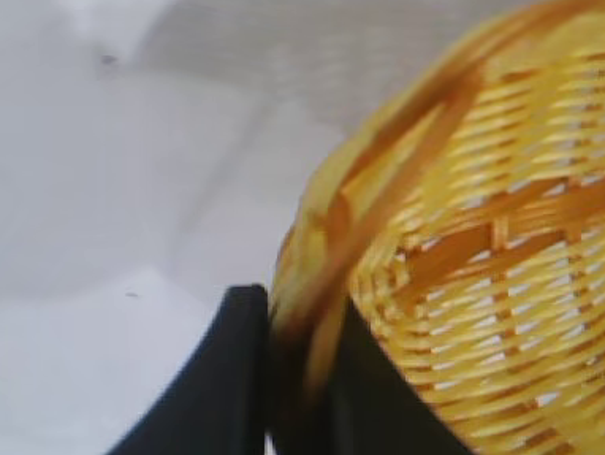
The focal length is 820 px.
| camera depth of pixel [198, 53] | 23.2 cm |
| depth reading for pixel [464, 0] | 24.5 cm |
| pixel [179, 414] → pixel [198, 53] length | 16.2 cm |
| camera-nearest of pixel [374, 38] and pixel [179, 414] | Pixel [179, 414] |
